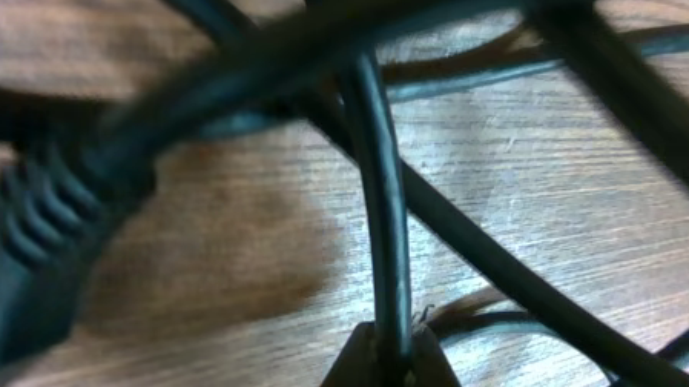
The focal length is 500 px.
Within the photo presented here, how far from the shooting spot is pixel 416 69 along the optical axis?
9.2cm

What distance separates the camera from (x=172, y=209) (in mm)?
84

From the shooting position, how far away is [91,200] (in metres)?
0.067

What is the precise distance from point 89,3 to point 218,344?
6.2 cm

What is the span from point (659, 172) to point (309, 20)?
13.6 cm

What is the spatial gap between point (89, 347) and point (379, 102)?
0.206 ft

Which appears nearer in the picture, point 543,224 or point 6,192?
point 6,192

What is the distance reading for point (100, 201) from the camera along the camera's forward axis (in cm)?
6.8

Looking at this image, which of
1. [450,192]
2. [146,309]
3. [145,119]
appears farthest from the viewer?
[450,192]

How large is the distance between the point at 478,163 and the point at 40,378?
8.9 cm

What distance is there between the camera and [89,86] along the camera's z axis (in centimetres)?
7.2

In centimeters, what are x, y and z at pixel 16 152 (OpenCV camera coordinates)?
(-4.3, -0.6, 7.0)

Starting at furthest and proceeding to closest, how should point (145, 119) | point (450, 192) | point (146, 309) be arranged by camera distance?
point (450, 192) → point (146, 309) → point (145, 119)

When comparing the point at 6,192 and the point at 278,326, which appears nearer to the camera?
the point at 6,192

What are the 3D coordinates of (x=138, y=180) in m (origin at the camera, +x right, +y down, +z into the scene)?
(-0.028, -0.002, 0.071)

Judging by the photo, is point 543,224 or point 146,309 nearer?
point 146,309

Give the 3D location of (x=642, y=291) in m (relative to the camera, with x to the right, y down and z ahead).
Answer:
(0.106, 0.035, 0.167)

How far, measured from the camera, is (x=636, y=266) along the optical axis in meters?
0.159

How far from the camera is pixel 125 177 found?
6.8cm

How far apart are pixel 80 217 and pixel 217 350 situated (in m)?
0.042

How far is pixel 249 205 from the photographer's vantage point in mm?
89

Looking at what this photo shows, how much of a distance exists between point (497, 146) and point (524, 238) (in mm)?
31

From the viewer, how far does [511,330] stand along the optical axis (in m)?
0.136
